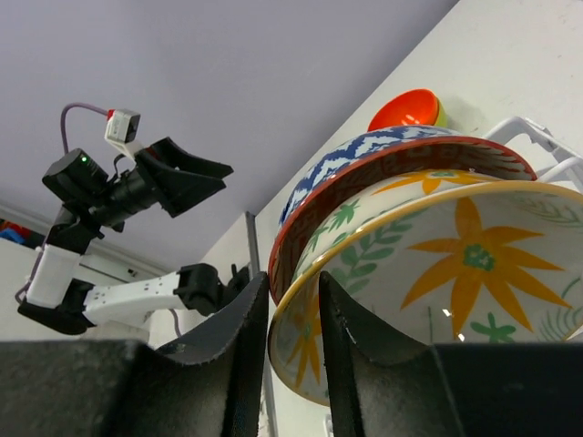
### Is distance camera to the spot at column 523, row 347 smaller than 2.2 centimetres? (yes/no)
No

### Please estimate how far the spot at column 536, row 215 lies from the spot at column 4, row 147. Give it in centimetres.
96.7 centimetres

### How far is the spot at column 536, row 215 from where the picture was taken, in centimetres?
12.2 centimetres

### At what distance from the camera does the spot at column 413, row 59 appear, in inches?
28.3 inches

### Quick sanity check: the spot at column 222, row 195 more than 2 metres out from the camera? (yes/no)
No

